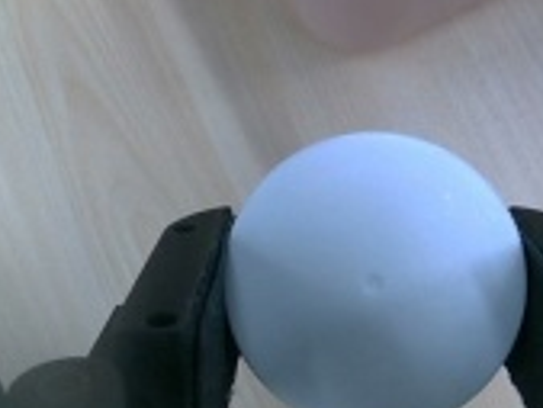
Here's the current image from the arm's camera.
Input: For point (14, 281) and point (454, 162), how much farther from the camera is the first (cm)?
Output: Approximately 16 cm.
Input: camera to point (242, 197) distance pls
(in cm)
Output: Roughly 25 cm.
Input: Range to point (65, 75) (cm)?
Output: I'd estimate 25 cm.
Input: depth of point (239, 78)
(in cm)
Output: Roughly 24 cm.
